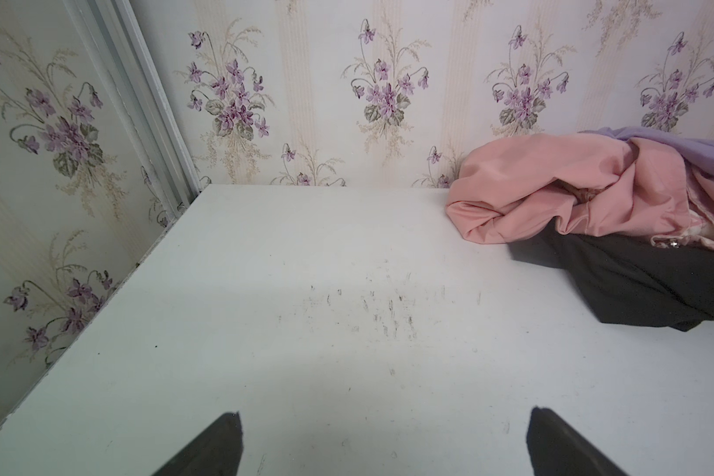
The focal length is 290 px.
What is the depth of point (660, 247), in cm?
30.1
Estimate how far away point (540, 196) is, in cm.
33.3
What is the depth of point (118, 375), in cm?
23.6
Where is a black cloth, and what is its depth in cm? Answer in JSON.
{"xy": [642, 285], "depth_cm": 28.5}
